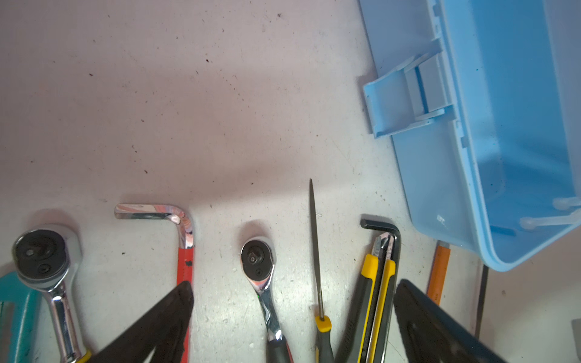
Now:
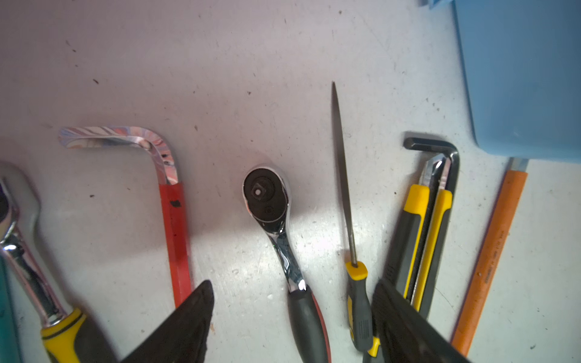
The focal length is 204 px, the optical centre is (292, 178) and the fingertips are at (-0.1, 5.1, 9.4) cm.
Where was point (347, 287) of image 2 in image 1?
[316, 339]
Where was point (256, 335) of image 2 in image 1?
out of view
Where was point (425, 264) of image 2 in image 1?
[377, 320]
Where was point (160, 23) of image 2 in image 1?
[197, 137]
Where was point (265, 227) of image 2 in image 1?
[254, 285]
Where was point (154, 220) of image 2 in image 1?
[167, 274]
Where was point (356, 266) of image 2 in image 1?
[323, 320]
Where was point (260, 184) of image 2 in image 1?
[254, 252]
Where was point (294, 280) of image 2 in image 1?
[273, 330]
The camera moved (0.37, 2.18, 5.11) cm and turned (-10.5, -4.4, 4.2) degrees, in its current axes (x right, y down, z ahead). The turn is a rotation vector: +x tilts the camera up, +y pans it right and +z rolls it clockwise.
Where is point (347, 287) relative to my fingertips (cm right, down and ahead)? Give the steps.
In image 1: (316, 339)
Lens distortion: small
With the camera's turn undone = (316, 339) rotated by (10.5, 4.4, -4.2) degrees = (338, 285)
Shift in x = 338 - 347 = -9 px, too small to triangulate
Estimated depth: about 15.5 cm
Right of the camera: about 4.2 cm
Down from the camera: about 7.8 cm
Offset = (right, down, depth) - fingertips = (4.2, 7.8, 15.5) - (-0.1, 5.1, 9.4) = (4.3, 2.7, 6.1) cm
Would closing now pinch that exact spot? no
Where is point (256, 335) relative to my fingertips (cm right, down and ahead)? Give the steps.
In image 1: out of view, so can't triangulate
Estimated depth: about 14.7 cm
Right of the camera: about -2.6 cm
Down from the camera: about 10.7 cm
Offset = (right, down, depth) - fingertips = (-2.6, 10.7, 14.7) - (-0.1, 5.1, 9.4) = (-2.5, 5.6, 5.3) cm
Would closing now pinch that exact spot? no
